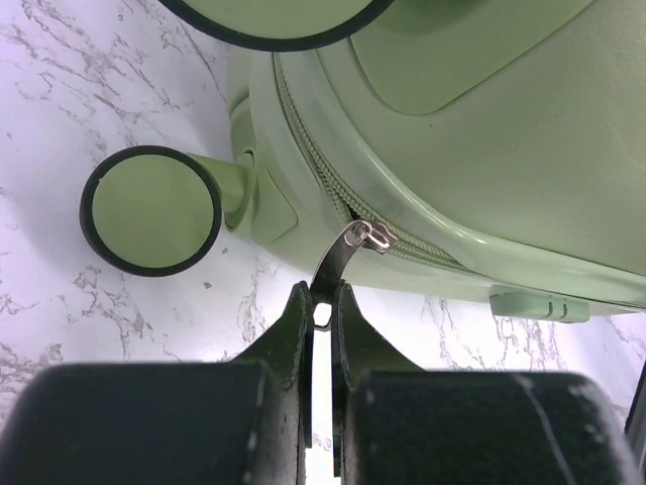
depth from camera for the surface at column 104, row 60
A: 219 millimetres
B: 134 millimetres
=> A
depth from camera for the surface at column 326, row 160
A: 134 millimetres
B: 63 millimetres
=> A
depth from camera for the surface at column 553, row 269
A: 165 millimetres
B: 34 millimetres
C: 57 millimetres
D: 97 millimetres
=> A
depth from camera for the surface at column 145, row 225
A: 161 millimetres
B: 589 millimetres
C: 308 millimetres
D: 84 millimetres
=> A
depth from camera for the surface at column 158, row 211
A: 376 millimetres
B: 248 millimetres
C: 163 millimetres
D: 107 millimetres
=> C
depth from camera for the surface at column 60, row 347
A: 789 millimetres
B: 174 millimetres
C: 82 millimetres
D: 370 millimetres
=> B
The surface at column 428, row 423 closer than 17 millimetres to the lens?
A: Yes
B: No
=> B
